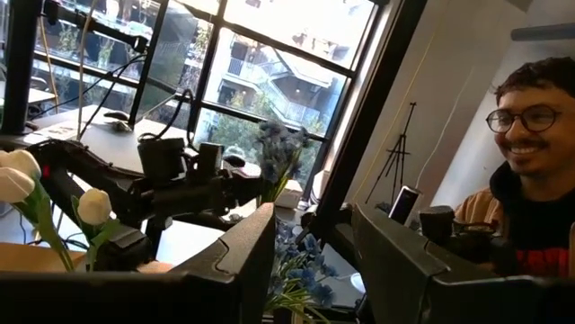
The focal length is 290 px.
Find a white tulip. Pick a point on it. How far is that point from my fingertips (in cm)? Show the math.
Where the fingertips would meet: pixel (317, 215), depth: about 11.0 cm
White tulip: pixel (94, 207), depth: about 32.9 cm
Ahead = object depth - fingertip depth = 32.9 - 11.0 = 21.9 cm
Right of the fingertips: about -23.3 cm
Down from the fingertips: about 2.9 cm
Total distance = sqrt(ahead^2 + right^2 + down^2) = sqrt(21.9^2 + (-23.3)^2 + 2.9^2) = 32.1 cm
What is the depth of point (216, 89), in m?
3.150
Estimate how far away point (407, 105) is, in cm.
327.1
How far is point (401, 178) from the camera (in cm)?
357.7
